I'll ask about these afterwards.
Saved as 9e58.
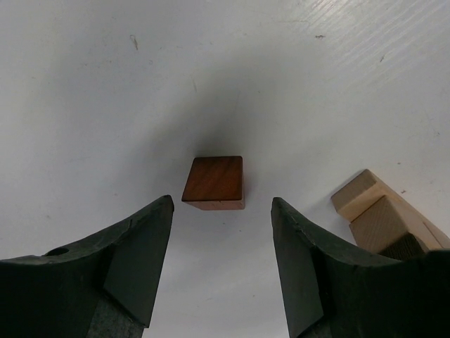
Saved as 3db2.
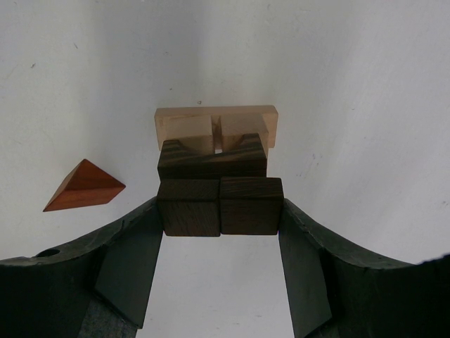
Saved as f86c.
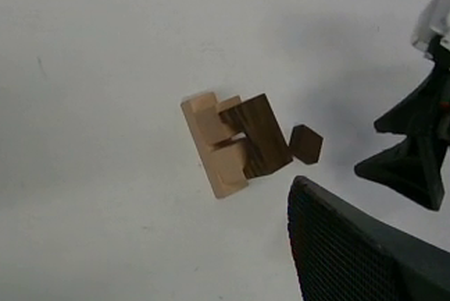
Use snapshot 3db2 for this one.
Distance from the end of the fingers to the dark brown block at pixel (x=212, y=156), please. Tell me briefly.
Looks like 2.5 centimeters.
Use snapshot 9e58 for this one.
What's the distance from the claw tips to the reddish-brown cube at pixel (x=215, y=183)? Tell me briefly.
Close to 1.3 centimeters.
